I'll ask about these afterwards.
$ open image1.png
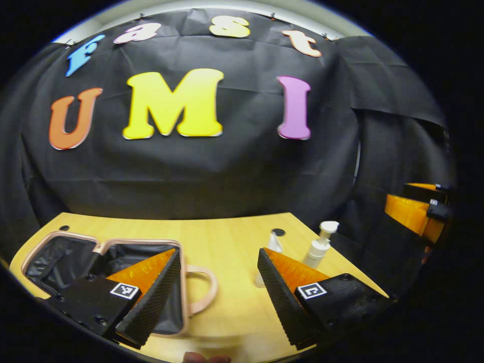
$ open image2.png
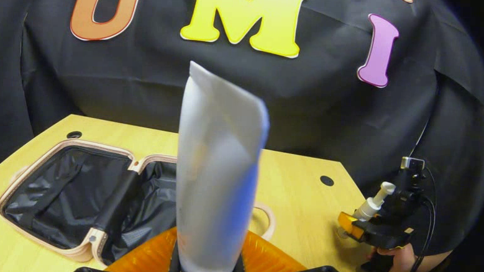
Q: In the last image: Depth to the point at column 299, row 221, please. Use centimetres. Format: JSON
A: {"value_cm": 40.0}
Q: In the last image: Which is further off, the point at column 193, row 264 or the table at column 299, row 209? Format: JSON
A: {"value": "table at column 299, row 209"}
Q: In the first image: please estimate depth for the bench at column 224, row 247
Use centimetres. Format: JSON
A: {"value_cm": 42.8}
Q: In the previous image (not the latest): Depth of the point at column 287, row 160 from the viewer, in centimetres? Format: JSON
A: {"value_cm": 60.1}
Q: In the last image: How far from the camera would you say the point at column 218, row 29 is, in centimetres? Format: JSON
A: {"value_cm": 46.1}
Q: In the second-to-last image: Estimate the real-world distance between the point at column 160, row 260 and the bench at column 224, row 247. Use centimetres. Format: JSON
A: {"value_cm": 35.2}
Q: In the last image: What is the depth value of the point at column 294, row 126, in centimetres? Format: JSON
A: {"value_cm": 63.1}
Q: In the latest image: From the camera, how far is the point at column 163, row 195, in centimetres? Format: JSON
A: {"value_cm": 35.3}
